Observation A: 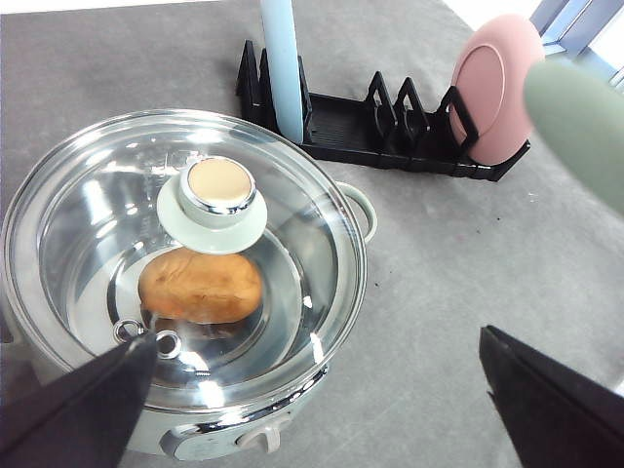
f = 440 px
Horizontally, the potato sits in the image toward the left.
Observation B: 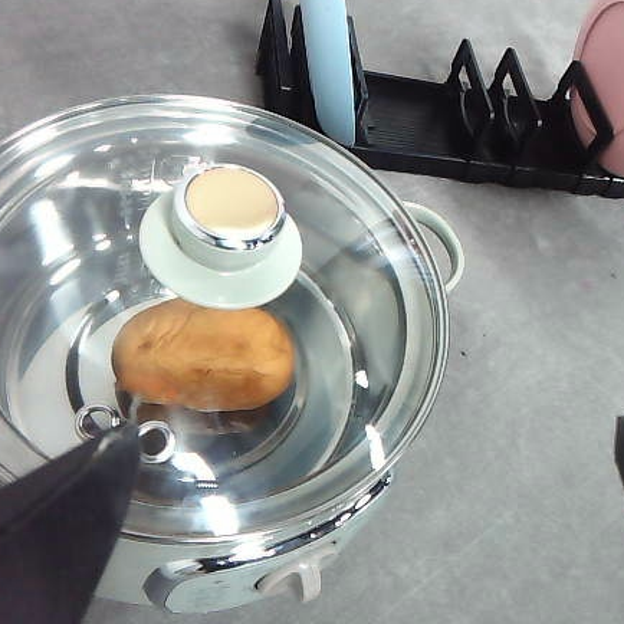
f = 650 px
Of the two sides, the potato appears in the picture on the left.
